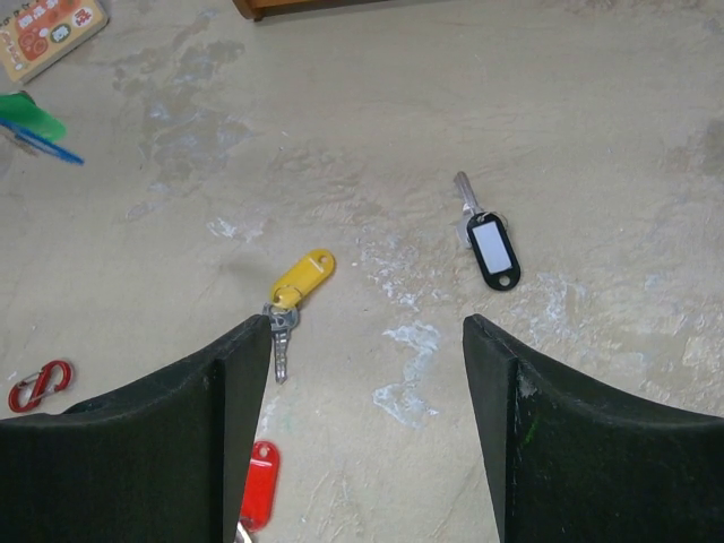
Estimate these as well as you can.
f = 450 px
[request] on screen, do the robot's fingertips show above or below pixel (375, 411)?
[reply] The robot's fingertips appear above pixel (375, 411) in the photo.
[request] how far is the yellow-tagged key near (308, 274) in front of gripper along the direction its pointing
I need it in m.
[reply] Along the gripper's pointing direction, the yellow-tagged key near (308, 274) lies ahead of the fingertips by 0.100 m.
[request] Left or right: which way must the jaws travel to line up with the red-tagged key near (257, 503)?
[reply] With the gripper as reference, the red-tagged key near (257, 503) sits to the left.
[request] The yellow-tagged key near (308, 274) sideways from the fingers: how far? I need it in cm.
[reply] The left/right gap between the gripper fingers and the yellow-tagged key near (308, 274) measures 3.8 cm left.
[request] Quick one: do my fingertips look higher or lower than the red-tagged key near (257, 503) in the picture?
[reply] In the picture, the fingertips appear higher than the red-tagged key near (257, 503).
